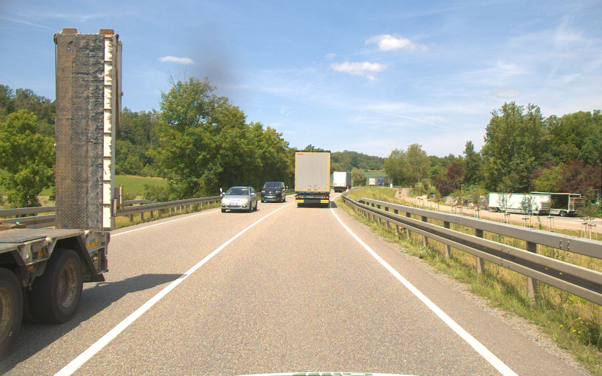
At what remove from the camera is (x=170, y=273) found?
894 centimetres

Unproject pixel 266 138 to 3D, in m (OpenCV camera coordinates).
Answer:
(-5.54, -6.33, 71.54)

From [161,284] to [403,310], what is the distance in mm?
3857

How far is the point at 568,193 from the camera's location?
78.8 meters

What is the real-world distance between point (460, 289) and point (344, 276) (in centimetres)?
198

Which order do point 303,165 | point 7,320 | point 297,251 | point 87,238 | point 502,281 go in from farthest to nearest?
1. point 303,165
2. point 297,251
3. point 502,281
4. point 87,238
5. point 7,320

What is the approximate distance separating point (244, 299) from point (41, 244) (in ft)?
9.12

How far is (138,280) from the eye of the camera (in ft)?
27.0

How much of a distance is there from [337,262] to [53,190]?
76229 millimetres

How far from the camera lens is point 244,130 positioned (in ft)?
212

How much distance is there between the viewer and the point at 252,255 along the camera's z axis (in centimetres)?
1139

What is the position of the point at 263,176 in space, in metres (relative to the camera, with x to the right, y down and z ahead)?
(-6.67, -1.25, 78.86)

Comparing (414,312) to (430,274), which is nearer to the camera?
(414,312)

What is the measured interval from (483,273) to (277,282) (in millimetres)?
3501

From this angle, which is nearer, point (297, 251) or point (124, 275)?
point (124, 275)

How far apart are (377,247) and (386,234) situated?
332 cm

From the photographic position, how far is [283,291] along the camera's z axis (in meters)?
7.52

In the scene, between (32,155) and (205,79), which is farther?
(32,155)

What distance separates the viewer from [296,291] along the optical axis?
763 centimetres

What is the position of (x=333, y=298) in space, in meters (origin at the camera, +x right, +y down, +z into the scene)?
(0.38, 1.52, 7.07)

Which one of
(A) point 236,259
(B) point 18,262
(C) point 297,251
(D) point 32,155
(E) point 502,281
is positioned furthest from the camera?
(D) point 32,155

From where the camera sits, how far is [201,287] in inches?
300

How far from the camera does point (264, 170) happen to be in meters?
72.4
